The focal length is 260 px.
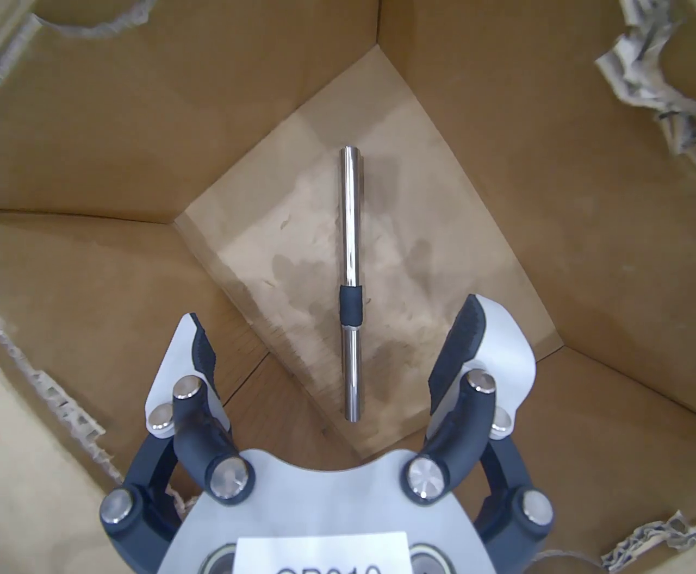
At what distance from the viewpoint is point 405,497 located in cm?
5.8

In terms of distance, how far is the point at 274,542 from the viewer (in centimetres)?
5.2

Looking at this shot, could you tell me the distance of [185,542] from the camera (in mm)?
53

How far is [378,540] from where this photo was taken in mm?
52

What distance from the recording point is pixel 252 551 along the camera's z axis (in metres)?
0.05

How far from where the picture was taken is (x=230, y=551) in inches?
2.06

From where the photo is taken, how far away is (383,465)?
0.06 metres
